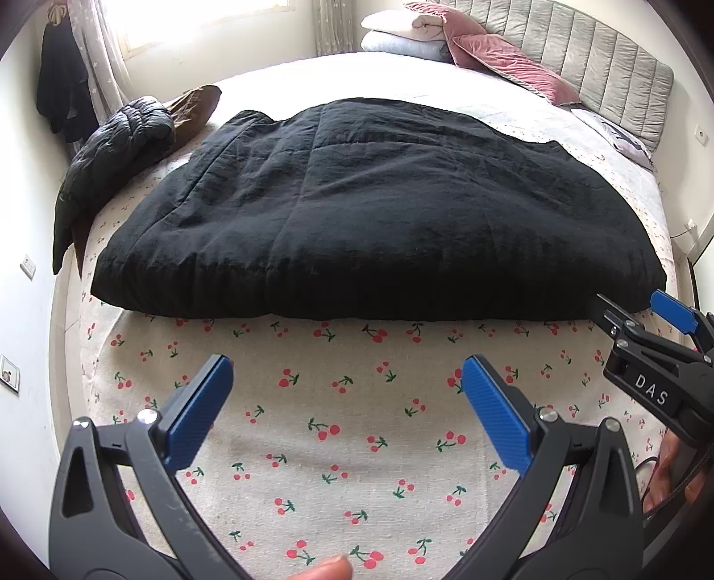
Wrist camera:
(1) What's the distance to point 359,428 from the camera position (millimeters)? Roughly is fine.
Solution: Approximately 149 millimetres.
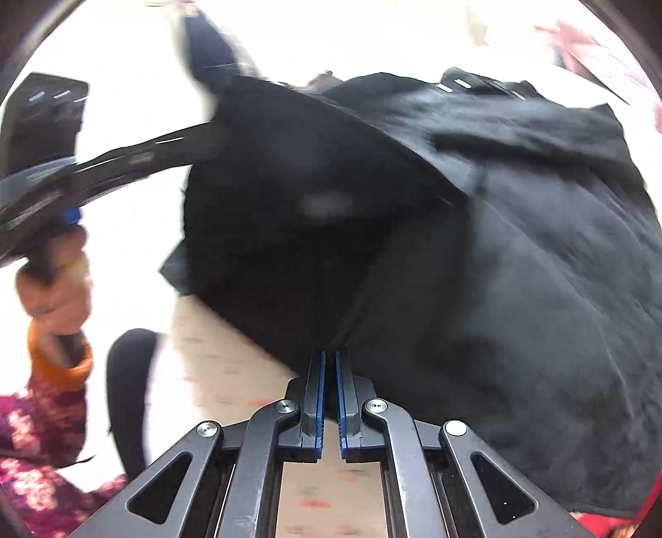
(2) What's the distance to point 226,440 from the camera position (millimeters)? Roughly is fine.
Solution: Approximately 65 millimetres.
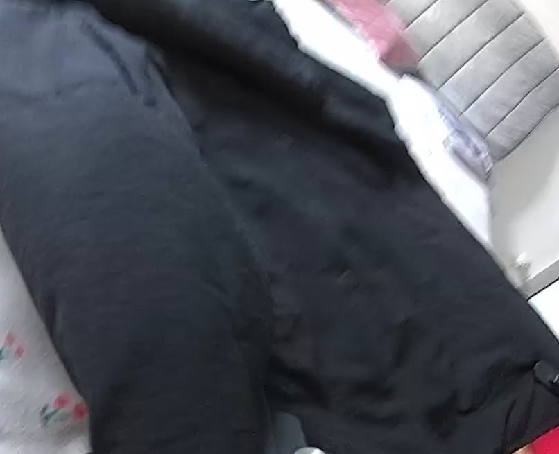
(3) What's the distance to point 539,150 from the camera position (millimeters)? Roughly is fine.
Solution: Approximately 1694 millimetres.
